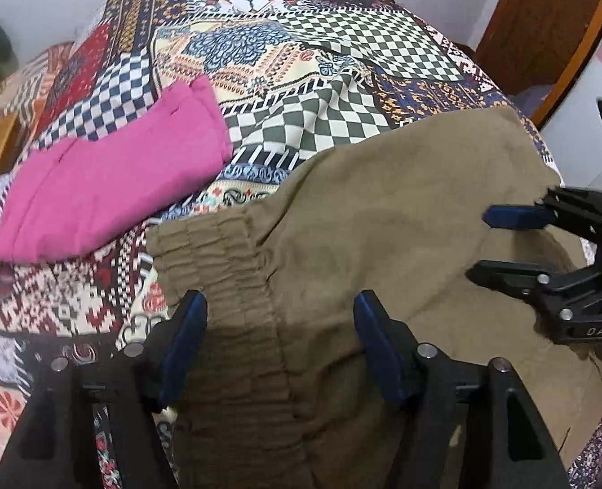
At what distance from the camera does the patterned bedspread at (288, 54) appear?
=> 23 cm.
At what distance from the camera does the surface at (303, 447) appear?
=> 9 cm.
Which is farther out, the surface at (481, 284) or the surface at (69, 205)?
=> The surface at (69, 205).
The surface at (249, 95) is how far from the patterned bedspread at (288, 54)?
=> 6 cm.
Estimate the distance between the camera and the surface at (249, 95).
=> 23 cm.
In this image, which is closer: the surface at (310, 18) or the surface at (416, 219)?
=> The surface at (416, 219).
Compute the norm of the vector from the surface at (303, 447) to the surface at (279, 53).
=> 31 cm.
